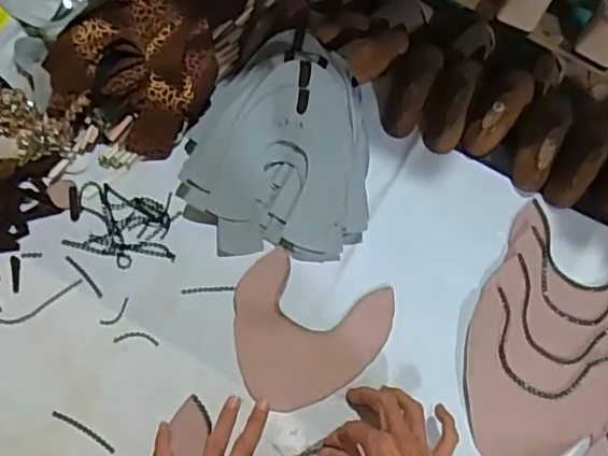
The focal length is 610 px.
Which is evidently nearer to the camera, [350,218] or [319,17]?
[350,218]

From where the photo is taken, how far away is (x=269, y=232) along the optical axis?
67.6 cm

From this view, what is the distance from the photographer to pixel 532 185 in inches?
28.44

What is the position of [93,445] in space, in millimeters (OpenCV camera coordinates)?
(-201, 208, 575)

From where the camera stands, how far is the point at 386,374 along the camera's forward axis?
2.062 ft

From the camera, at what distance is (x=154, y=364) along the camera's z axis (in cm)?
61.4

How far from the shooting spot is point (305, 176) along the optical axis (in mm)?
670

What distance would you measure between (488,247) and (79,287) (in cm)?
44.9

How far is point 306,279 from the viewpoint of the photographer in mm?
660

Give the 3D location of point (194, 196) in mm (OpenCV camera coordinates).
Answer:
(-122, -35, 671)

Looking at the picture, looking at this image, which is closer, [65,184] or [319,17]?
[65,184]

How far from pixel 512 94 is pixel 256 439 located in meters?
0.481

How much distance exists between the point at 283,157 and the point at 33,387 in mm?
351

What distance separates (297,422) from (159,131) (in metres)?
0.355

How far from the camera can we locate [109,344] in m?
0.614

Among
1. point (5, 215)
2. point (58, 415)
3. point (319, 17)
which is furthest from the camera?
point (319, 17)

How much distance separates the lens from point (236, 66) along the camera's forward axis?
732mm

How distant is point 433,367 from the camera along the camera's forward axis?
2.098ft

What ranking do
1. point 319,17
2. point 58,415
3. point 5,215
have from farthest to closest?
point 319,17 > point 5,215 > point 58,415

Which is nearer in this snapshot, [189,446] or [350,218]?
[189,446]

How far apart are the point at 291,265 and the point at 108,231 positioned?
20.6 cm

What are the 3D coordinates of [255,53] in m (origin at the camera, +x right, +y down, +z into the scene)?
(-0.058, -0.208, 0.723)

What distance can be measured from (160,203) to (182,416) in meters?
0.235
